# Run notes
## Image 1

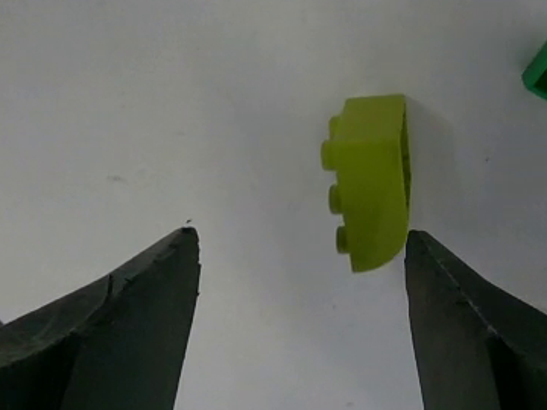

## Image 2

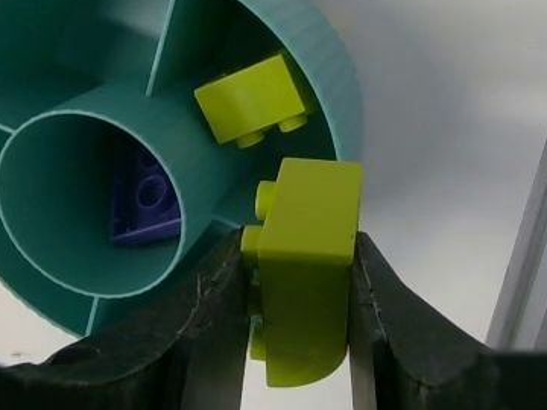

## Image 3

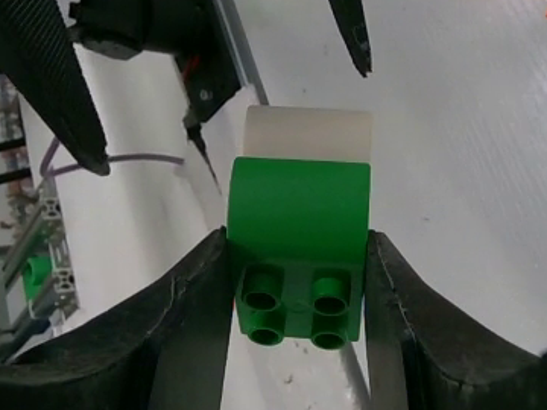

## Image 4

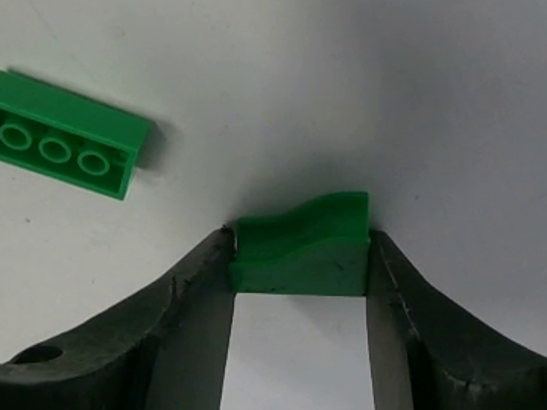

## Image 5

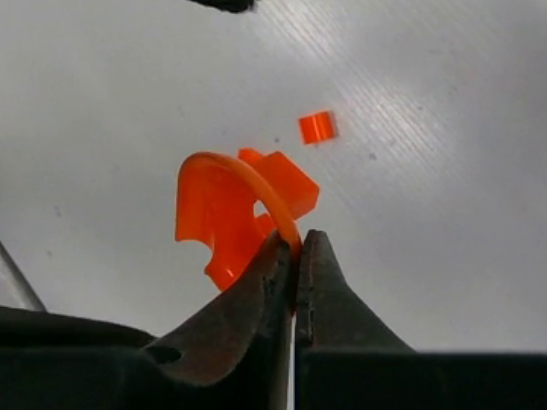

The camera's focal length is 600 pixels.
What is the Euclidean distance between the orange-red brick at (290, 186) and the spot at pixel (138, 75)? Around 29.4 cm
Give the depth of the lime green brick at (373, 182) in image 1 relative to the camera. Around 17.2 cm
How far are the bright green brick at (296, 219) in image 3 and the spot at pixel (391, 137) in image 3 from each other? Around 30.6 cm
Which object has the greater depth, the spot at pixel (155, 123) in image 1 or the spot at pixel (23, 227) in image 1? The spot at pixel (23, 227) in image 1
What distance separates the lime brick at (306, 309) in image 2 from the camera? Around 12.9 cm
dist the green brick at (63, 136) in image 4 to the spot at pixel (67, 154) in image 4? Around 0.4 cm
